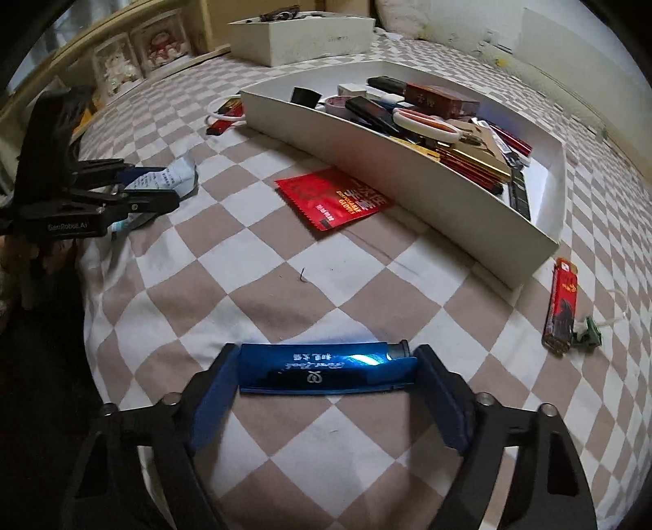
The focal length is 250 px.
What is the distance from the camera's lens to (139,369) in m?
0.10

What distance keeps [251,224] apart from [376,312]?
95mm

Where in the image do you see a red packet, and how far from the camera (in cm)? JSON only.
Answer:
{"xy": [332, 198], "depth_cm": 16.2}

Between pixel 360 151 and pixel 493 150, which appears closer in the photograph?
pixel 360 151

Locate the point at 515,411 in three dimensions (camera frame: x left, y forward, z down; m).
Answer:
(-0.065, 0.061, 0.045)

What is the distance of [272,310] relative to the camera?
0.12 m

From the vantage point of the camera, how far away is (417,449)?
0.289 ft

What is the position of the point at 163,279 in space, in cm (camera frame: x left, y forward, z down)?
(10.1, 12.9, -0.1)

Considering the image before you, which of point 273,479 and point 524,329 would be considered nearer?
point 273,479

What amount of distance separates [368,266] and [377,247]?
15 millimetres

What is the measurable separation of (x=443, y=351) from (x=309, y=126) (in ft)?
0.60

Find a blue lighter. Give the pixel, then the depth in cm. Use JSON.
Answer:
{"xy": [326, 371], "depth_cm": 10.1}

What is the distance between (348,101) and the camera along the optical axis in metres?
0.19

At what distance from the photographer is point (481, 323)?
12.1cm

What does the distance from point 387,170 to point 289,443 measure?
6.42 inches

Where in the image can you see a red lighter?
(562,310)

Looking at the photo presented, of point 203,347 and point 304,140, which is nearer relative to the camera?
point 203,347

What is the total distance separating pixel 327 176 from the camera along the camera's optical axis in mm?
182

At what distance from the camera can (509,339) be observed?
11.5 cm

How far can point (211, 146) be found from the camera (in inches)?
8.45
